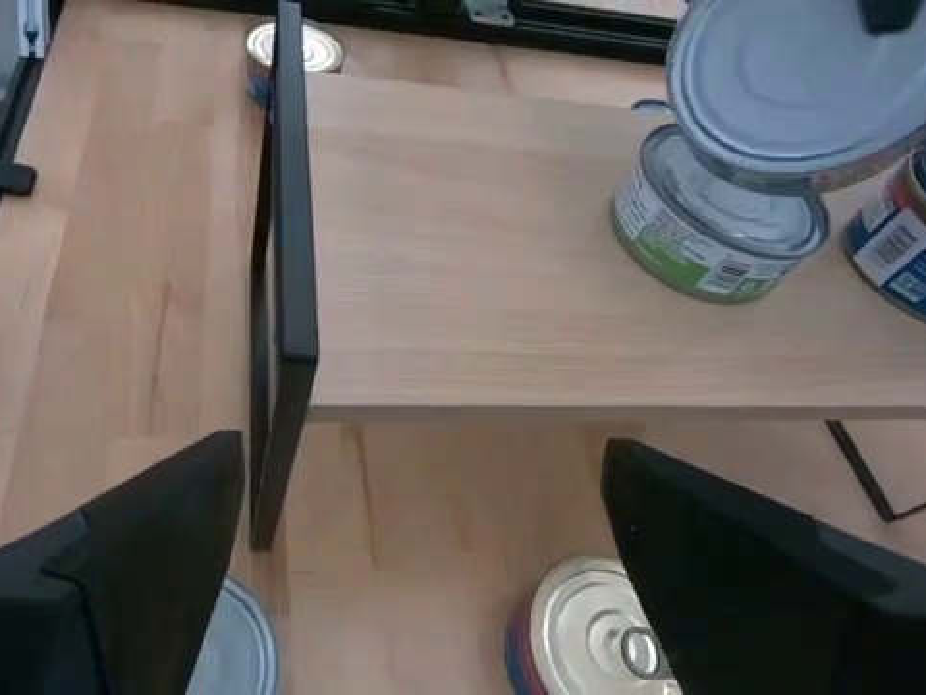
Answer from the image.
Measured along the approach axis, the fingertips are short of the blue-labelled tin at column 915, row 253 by 7.1 in.
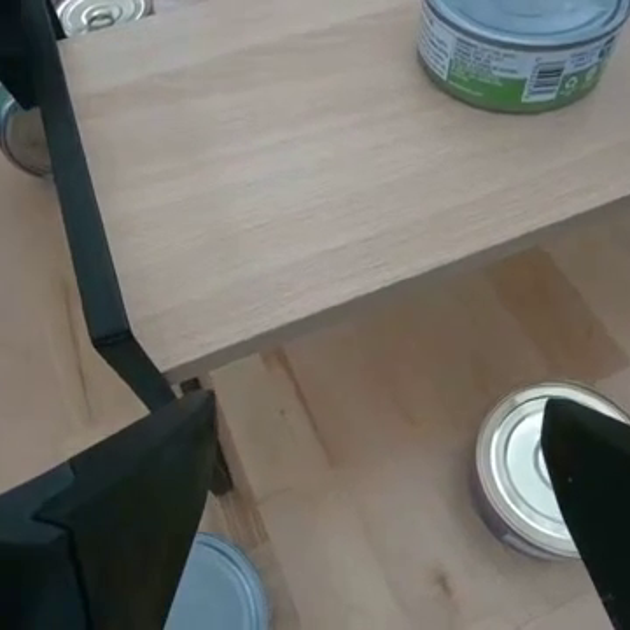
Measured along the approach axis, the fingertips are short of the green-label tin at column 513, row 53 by 5.3 in.
